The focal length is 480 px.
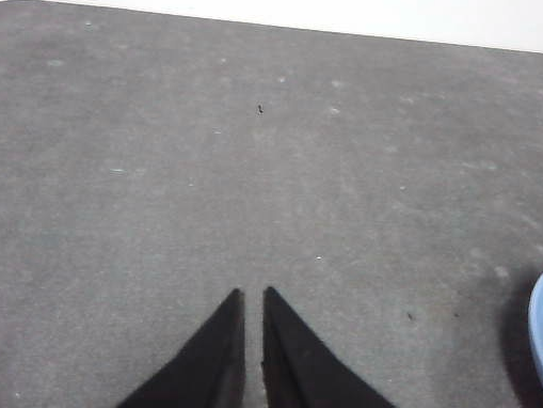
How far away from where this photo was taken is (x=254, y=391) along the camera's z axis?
228mm

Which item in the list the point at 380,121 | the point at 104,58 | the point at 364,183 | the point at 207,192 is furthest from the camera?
the point at 104,58

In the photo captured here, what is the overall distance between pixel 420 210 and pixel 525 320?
0.342 ft

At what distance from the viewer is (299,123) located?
45.3 centimetres

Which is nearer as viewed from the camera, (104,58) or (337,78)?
(104,58)

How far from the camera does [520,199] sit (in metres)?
0.40

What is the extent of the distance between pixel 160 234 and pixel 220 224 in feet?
0.13

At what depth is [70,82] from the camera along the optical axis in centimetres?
45.7

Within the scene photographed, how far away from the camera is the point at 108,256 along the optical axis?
283 millimetres

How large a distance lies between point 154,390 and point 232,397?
25mm

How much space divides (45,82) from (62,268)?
0.25m

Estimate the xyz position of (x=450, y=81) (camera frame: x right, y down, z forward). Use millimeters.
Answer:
(218, -149, 597)

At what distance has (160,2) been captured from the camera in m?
0.66

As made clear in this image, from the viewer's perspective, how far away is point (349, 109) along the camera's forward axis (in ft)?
1.62

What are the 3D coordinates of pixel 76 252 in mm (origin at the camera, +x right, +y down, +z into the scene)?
(-114, 28, 281)

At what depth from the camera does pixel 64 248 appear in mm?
283

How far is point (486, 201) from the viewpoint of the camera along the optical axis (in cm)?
38.8

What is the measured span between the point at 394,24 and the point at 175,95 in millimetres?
393

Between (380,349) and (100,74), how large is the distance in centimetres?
38.0

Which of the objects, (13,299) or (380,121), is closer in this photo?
(13,299)

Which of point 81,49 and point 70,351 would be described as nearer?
point 70,351

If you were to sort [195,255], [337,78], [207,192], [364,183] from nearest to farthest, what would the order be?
[195,255]
[207,192]
[364,183]
[337,78]

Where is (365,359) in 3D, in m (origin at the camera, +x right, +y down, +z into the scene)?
(0.047, 0.079, 0.252)
